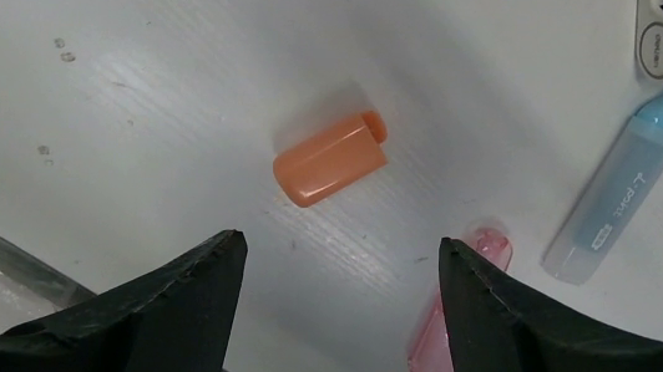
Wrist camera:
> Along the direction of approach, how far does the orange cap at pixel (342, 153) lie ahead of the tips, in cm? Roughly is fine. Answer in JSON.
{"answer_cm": 4}
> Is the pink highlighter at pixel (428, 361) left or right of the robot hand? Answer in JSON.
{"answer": "right"}
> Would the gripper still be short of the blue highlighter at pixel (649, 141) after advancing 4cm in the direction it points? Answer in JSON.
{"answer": true}
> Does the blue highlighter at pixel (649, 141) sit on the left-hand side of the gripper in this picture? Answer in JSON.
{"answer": false}
